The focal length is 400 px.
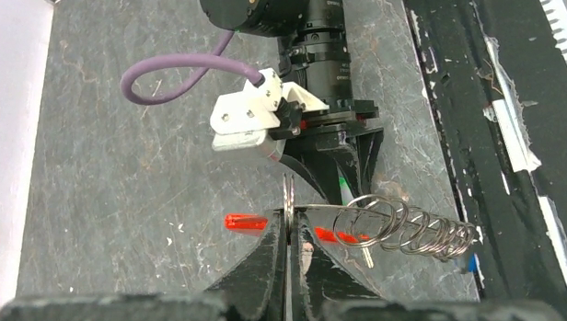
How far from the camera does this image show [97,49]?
74.6cm

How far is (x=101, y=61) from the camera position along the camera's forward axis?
0.725 metres

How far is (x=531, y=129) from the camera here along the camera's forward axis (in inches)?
13.20

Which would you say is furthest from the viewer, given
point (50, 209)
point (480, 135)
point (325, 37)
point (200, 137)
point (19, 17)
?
point (19, 17)

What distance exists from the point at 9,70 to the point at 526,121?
891 millimetres

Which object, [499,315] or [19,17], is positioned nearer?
[499,315]

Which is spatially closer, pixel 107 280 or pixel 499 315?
pixel 499 315

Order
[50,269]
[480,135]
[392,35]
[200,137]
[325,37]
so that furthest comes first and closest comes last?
[50,269] > [200,137] > [392,35] > [480,135] > [325,37]

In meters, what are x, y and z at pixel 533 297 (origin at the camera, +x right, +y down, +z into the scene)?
(0.196, 0.108, 0.301)

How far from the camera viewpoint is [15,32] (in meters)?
0.830

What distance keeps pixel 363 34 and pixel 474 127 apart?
0.553ft

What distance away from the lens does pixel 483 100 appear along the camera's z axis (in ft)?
1.197

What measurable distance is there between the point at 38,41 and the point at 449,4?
83.6 cm

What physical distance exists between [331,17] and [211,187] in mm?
281

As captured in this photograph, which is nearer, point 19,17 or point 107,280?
point 107,280

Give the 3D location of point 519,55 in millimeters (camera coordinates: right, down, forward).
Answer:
(215, -96, 357)

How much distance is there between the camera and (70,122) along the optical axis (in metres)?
0.722

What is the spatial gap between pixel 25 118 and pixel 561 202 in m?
0.883

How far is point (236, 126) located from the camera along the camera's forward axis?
24.5cm

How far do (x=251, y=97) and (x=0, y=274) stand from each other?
26.49 inches

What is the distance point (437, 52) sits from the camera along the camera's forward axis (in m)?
0.402

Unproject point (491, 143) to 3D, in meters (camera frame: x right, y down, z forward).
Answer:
(0.186, -0.015, 0.351)

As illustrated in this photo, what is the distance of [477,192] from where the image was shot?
346 millimetres
